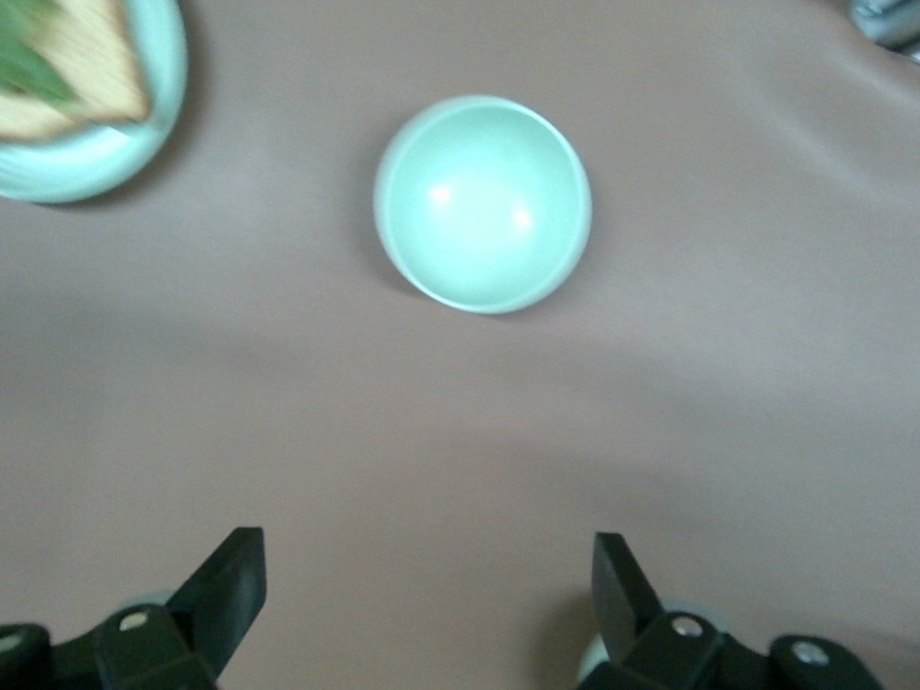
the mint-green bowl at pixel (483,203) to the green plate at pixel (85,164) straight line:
11.0 inches
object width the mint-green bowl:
5.6 inches
